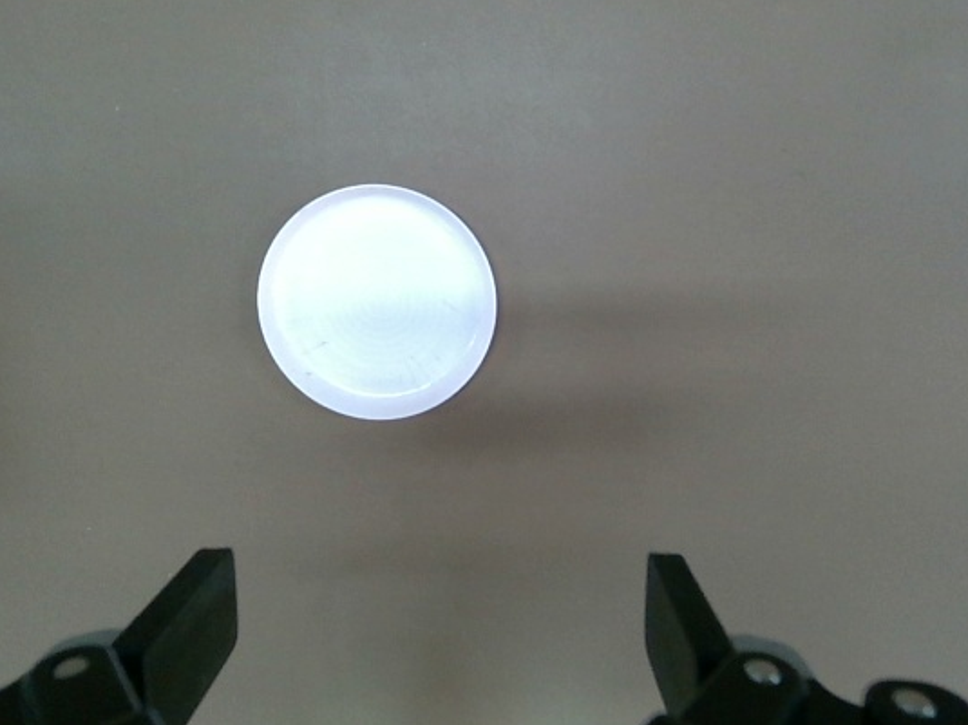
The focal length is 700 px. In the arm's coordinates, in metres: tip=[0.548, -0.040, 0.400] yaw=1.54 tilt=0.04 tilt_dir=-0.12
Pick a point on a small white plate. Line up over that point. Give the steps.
Small white plate: pixel (377, 290)
Going straight down, the gripper lands at: (476, 316)
Error right in the image: about -0.079 m
Error up in the image: about 0.021 m
Image right, in the arm's axes = (cos(yaw), sin(yaw)) = (cos(1.54), sin(1.54)) = (0.031, 1.000)
Image up, in the arm's axes = (-sin(yaw), cos(yaw)) = (-1.000, 0.031)
Move = error right * image right + error up * image up = -0.079 * (0.031, 1.000) + 0.021 * (-1.000, 0.031) = (-0.023, -0.078) m
Goal = tip + move = (0.548, -0.040) + (-0.023, -0.078) = (0.525, -0.118) m
Length of the move = sqrt((-0.023)^2 + (-0.078)^2) = 0.081 m
Lined up already (within 0.02 m)? 0.081 >= 0.02, so no
